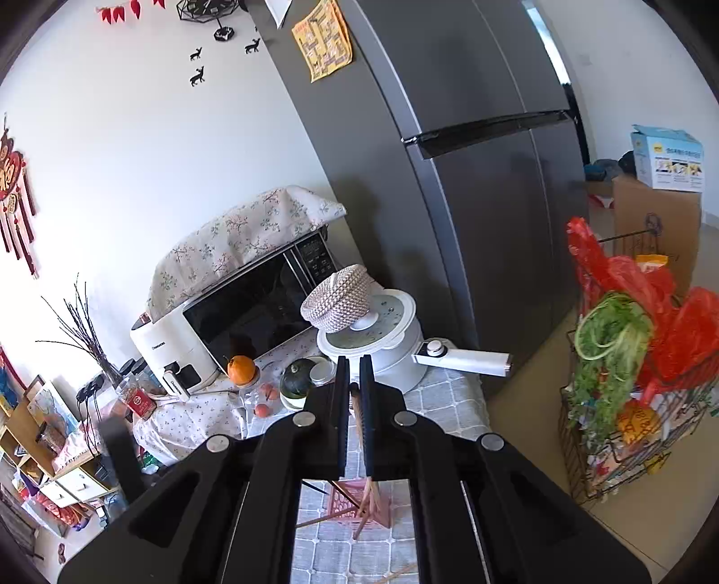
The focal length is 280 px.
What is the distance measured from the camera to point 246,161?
0.892 metres

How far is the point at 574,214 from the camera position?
0.759m

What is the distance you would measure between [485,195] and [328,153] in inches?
22.52

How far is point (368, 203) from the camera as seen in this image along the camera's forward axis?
0.823 m

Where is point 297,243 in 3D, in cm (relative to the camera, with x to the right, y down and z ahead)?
(-15.5, -14.7, 73.7)

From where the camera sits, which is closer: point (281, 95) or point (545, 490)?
point (545, 490)

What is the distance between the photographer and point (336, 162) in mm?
854

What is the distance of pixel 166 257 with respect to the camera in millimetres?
599

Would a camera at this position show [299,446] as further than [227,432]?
No

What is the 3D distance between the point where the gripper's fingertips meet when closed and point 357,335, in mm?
476

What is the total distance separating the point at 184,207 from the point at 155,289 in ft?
1.441

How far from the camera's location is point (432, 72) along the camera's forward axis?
0.410 meters

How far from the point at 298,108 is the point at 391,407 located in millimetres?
1090

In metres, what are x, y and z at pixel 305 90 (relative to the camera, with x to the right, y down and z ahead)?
(-0.163, -0.685, 0.719)

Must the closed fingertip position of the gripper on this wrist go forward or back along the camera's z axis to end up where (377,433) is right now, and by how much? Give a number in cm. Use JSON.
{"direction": "back", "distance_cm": 5.0}

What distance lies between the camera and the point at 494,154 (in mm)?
530

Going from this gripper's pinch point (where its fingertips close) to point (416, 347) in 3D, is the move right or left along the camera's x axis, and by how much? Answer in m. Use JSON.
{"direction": "right", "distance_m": 0.134}

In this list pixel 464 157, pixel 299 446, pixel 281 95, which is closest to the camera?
pixel 299 446

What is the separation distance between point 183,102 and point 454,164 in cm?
101.4

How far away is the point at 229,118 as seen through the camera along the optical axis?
2.663 feet

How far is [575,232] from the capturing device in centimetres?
32.2

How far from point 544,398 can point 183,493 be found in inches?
39.22

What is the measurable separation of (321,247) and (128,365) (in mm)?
919

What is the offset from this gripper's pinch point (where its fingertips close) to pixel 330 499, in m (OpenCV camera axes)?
(-0.041, 0.294, 0.233)

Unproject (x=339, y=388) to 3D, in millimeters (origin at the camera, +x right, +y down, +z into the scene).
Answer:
(-6, 35, 102)

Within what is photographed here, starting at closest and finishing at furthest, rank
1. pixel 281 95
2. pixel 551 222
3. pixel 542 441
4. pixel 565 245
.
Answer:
pixel 542 441, pixel 551 222, pixel 565 245, pixel 281 95
